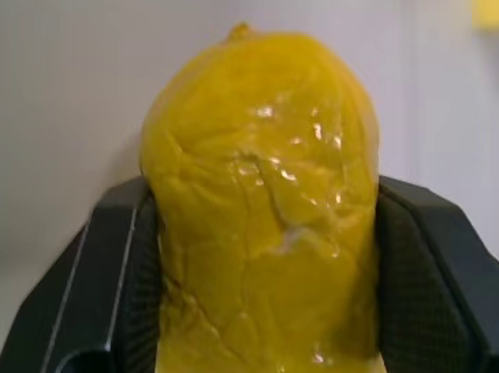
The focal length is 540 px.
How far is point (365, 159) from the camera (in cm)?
8.2
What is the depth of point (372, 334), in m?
0.082
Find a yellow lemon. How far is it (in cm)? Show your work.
Location: (259, 152)
Edges: (160, 234), (372, 229)
Apparent size = sqrt((372 - 160)^2 + (234 - 229)^2) = 212 px
Actual size ≈ 3.2 cm
Depth = focal length * actual size / apparent size = 540 * 3.2 / 212 = 8.2 cm
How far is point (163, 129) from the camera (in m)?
0.082
